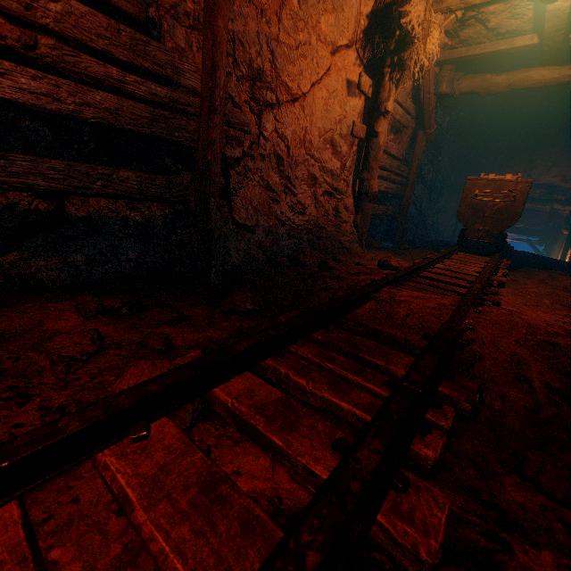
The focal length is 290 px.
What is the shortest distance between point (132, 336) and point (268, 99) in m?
3.37

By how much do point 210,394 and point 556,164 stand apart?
596 inches

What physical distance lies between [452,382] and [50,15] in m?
3.27

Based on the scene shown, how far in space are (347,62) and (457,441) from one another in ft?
18.7

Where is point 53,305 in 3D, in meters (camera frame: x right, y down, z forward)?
(-1.62, 0.14, 1.99)

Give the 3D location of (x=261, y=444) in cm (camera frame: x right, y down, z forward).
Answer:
(-9, 59, 105)

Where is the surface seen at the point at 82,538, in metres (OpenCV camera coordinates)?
(-0.51, 0.64, 0.72)

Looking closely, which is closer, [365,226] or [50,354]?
[50,354]

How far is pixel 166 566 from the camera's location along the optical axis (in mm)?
641

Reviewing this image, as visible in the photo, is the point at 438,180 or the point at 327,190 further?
the point at 438,180

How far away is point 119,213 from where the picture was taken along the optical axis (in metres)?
2.89

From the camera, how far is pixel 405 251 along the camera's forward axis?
22.6 feet

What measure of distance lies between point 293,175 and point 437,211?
11080mm

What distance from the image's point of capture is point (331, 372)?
1.46 metres

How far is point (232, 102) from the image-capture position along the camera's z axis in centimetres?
333

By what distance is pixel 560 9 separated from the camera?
4219 millimetres

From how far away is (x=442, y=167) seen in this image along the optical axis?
11156mm

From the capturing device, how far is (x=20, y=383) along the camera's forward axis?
127 centimetres

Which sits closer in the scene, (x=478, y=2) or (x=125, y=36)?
(x=125, y=36)

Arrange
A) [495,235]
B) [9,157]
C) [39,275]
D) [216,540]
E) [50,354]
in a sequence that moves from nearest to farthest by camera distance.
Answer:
[216,540], [50,354], [9,157], [39,275], [495,235]

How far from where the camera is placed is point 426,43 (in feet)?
14.6

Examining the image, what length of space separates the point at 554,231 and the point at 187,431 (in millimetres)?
19544

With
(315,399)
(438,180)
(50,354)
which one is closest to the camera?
(315,399)
